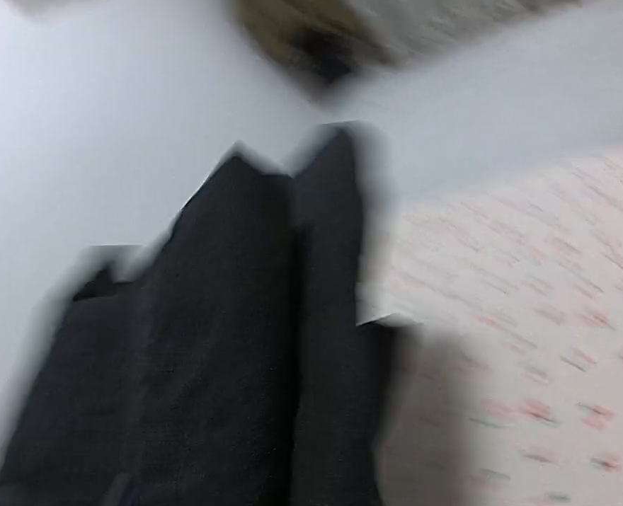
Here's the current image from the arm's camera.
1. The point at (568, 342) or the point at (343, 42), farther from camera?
The more distant is the point at (343, 42).
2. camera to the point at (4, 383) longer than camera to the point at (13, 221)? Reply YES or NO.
NO
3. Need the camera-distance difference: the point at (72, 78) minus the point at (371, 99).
by 207 millimetres
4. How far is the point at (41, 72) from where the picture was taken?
Looks like 1328 millimetres.
